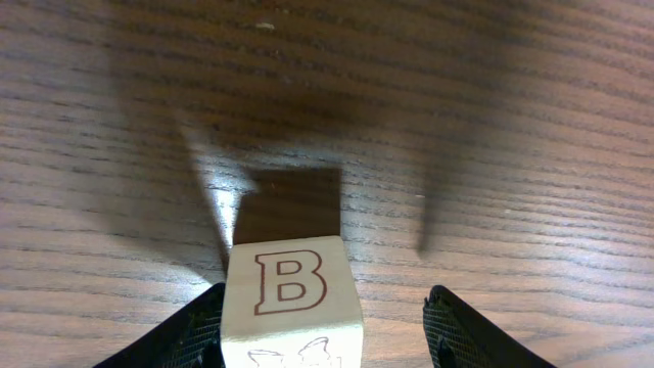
- How far into the scene is pixel (104, 86), counting from the camera? No need to be exact.
- Somewhere near 7 cm.
- How far into the scene is pixel (83, 171), counting from the camera? No need to be exact.
- Somewhere near 7 cm.
- How far into the scene is pixel (633, 23), counting from the camera? No need to be exact.
- Somewhere near 8 cm.
- How far into the scene is pixel (452, 250), counting from the camera? No need to be exact.
- Somewhere near 11 cm.
- How far into the scene is pixel (197, 208), counting from the camera? No need to be exact.
- Somewhere near 8 cm.
- How far into the scene is pixel (347, 65), counting from the camera? No need to be exact.
- Somewhere near 7 cm.
- Looking at this photo, what's the depth of pixel (307, 347)? No need to be exact.
- That's 7 cm.
